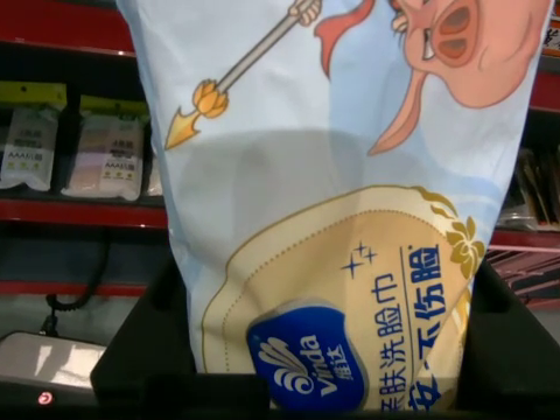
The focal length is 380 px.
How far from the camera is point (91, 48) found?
0.348 metres

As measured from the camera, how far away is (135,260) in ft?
3.433

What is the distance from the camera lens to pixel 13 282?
968 mm

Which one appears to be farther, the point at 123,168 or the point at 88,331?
the point at 88,331

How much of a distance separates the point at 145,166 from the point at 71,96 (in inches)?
8.44

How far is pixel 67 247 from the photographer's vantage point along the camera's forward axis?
1019 mm

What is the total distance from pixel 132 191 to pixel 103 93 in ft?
0.791

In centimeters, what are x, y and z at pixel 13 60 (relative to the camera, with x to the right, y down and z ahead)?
(-49.8, -28.1, 70.7)

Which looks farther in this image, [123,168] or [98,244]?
[98,244]

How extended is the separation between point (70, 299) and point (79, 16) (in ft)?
2.967

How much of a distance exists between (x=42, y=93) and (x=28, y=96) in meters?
0.024

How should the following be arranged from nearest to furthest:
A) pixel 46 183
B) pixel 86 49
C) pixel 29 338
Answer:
pixel 86 49, pixel 46 183, pixel 29 338

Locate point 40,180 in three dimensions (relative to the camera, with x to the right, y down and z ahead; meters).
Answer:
(-0.420, -0.052, 0.663)

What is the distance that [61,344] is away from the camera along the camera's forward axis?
864 mm

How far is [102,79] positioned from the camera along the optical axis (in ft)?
2.471

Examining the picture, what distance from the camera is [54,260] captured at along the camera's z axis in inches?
39.48

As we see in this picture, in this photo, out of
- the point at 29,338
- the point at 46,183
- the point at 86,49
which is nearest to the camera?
the point at 86,49

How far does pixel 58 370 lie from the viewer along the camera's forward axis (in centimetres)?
83.2

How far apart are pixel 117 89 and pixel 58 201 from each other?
260mm

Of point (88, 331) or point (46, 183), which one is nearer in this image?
point (46, 183)

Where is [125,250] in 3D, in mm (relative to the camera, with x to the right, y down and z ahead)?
(-429, 113, 1052)

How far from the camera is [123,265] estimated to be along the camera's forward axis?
3.402 ft

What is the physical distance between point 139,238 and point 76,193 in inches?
16.14
